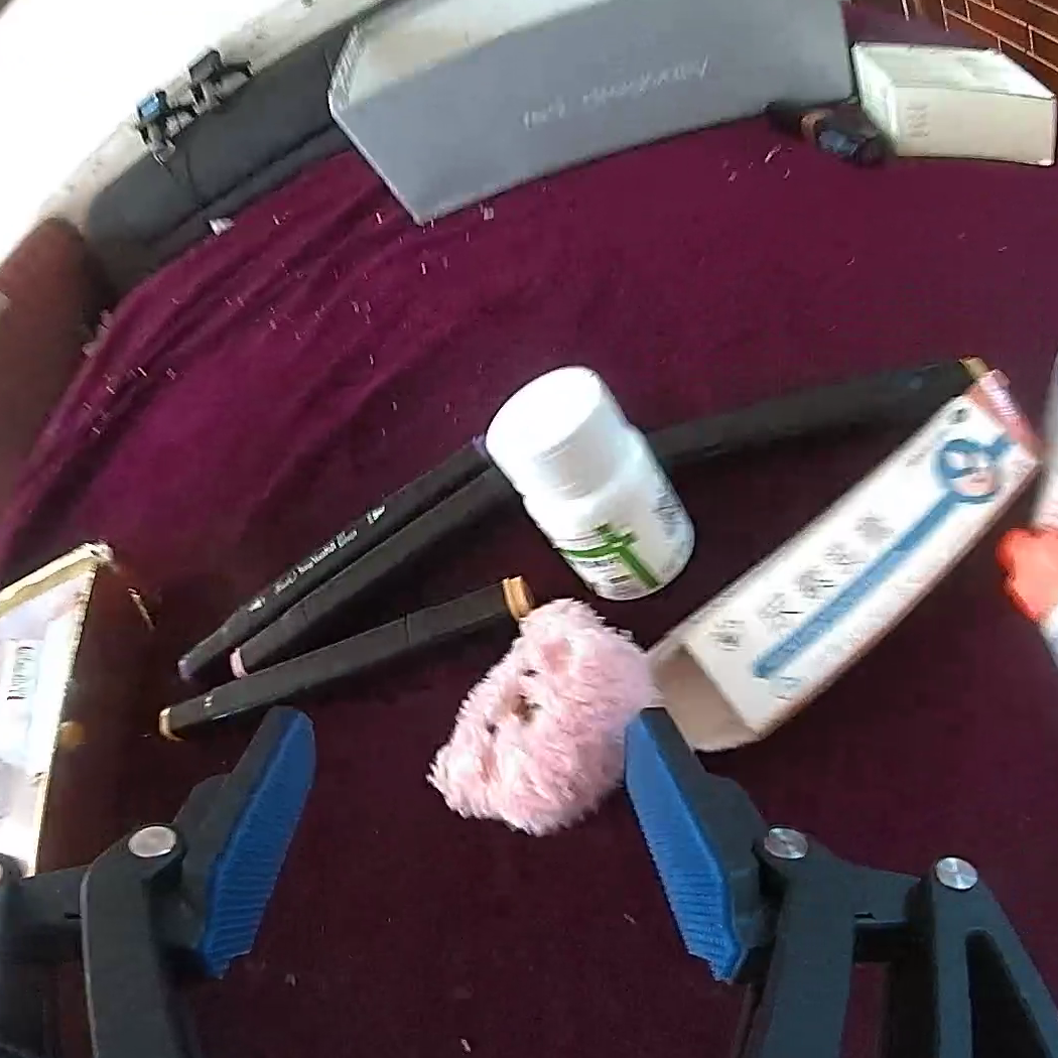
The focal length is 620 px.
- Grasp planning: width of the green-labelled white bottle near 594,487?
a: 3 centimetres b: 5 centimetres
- a
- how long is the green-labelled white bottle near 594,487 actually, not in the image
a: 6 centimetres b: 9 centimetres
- a
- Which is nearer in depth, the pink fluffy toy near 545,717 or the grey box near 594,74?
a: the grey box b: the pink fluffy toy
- b
